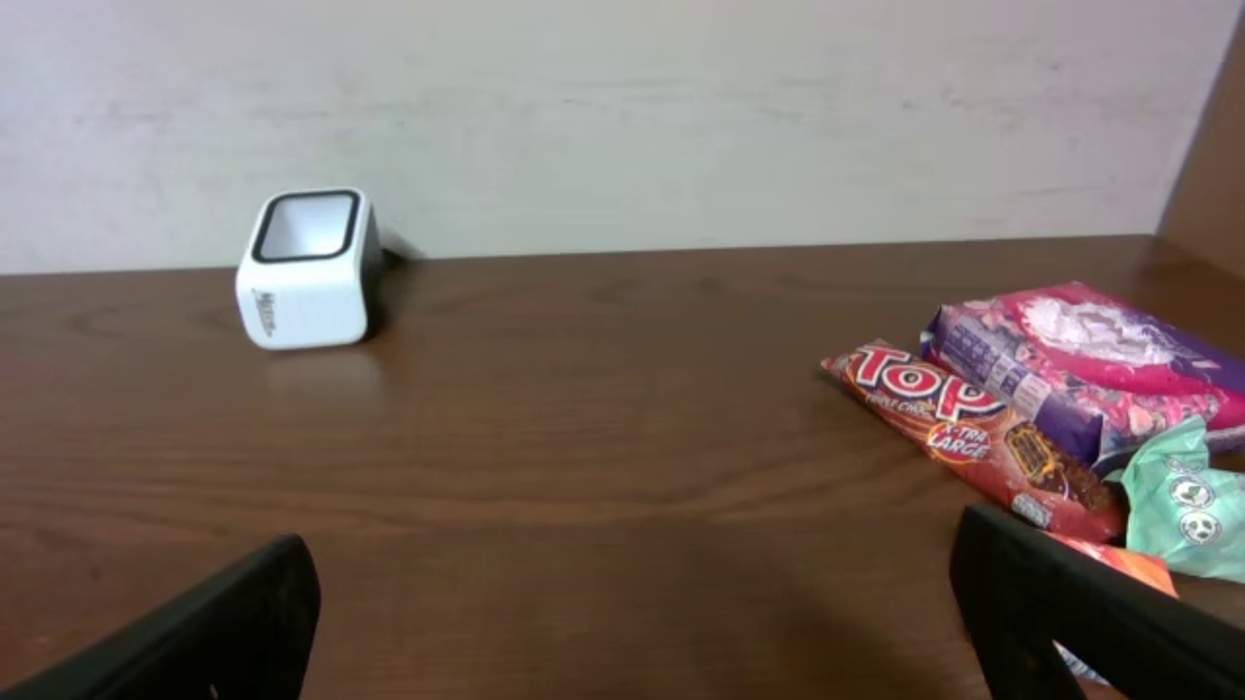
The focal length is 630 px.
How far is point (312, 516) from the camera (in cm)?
32.8
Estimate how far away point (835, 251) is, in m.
0.607
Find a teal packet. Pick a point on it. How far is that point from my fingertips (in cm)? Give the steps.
Where the fingertips would meet: at (615, 578), depth ≈ 9.5 cm
Teal packet: at (1187, 498), depth ≈ 26.8 cm
Ahead = object depth - fingertip depth = 26.8 - 9.5 = 17.3 cm
Right of the fingertips ≈ 24.5 cm
Down from the fingertips ≈ 3.0 cm
Straight-line distance = √(ahead² + right² + down²) = √(17.3² + 24.5² + 3.0²) = 30.1 cm
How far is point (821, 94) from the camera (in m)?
0.546
